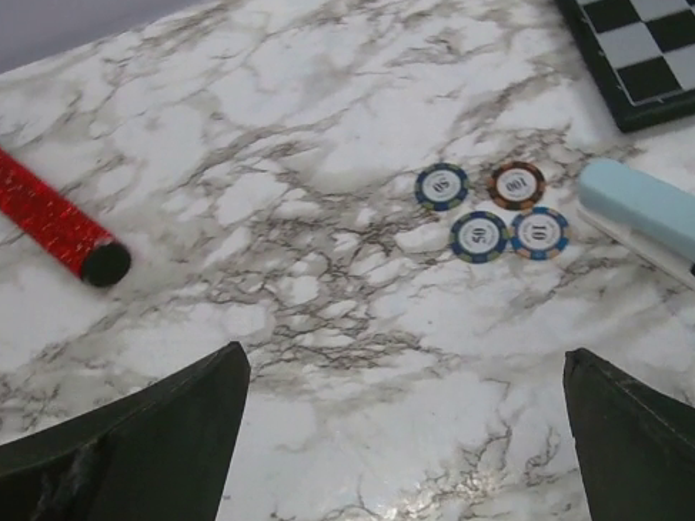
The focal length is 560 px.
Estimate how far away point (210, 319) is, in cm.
38.9
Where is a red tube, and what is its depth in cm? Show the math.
Position in the image: (92, 254)
Edges: (25, 233), (57, 192)
Size in pixels = sqrt((57 - 25)^2 + (233 - 192)^2) = 52 px
Real size ≈ 3.7 cm
Depth = focal length * real size / size in pixels = 560 * 3.7 / 52 = 39.8 cm
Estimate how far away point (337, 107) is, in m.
0.452
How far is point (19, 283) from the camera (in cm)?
43.1
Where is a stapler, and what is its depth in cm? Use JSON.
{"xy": [685, 234], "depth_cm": 30.7}
